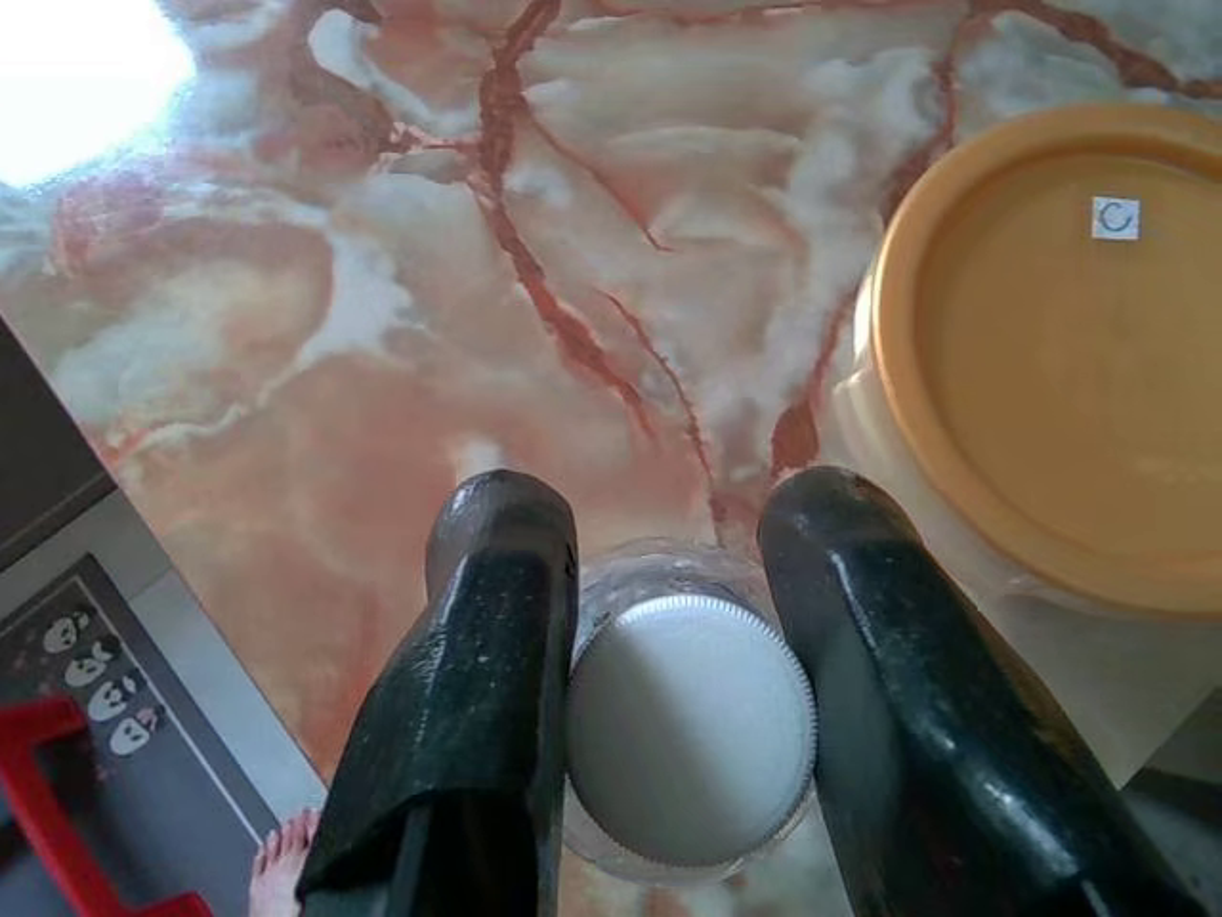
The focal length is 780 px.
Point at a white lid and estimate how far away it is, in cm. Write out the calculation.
Pixel: (690, 696)
Edge pixels: (691, 595), (691, 866)
Apparent size = 866 - 595 = 271 px
Actual size ≈ 2.6 cm
Depth = focal length · actual size / apparent size = 780 · 2.6 / 271 = 7.5 cm
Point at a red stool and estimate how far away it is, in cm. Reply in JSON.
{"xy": [31, 725], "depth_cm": 87.3}
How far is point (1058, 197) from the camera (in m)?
0.194
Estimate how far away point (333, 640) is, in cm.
21.8
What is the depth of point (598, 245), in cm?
25.0
